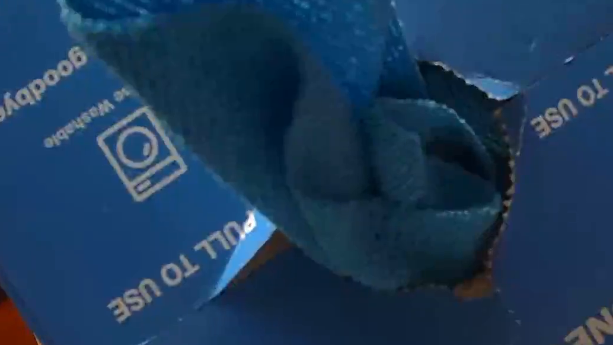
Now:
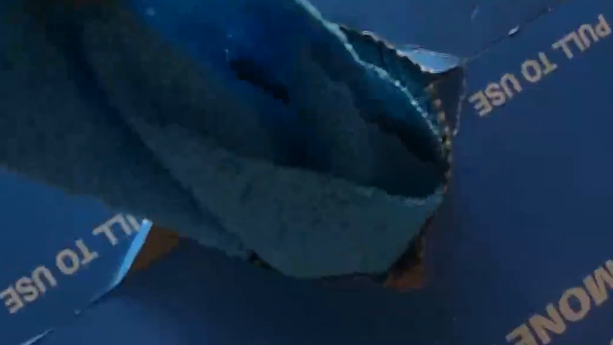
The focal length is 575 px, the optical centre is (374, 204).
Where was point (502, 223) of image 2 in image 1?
[560, 235]
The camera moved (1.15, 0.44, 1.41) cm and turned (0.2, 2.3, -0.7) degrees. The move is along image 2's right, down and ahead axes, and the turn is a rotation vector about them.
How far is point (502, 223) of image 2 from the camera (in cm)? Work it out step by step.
Same point in image 1: (560, 235)
Lens distortion: small
Corrected for the turn = (560, 235) rotated by (-0.2, -2.3, 0.7) degrees = (534, 239)
Shift in x = 534 − 502 = 32 px
Pixels from centre = 534 − 374 = 160 px
Depth = (focal length × move right − pixels from centre × move ahead) ÷ shift = (575 × 1.15 − 160 × 1.41) ÷ 32 = (661.25 − 225.6) ÷ 32 = 435.65 ÷ 32 = 13.6 cm
